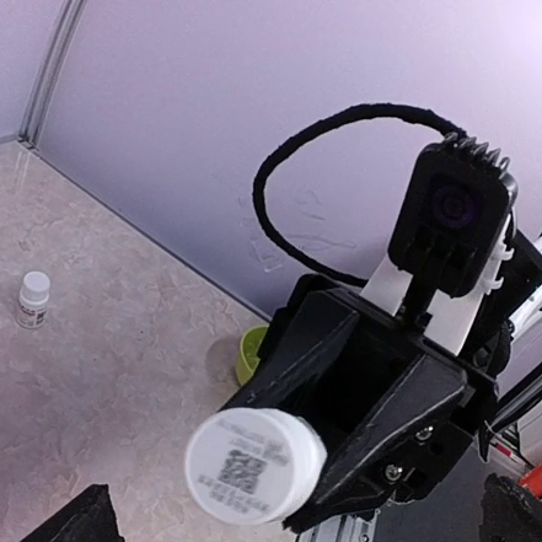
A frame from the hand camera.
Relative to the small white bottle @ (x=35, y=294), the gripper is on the right.
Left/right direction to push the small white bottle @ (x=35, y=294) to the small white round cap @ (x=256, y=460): right.
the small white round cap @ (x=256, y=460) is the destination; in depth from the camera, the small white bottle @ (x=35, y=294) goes closer
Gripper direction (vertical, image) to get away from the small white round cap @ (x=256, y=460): down.
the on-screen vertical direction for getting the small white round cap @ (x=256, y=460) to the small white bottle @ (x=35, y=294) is up
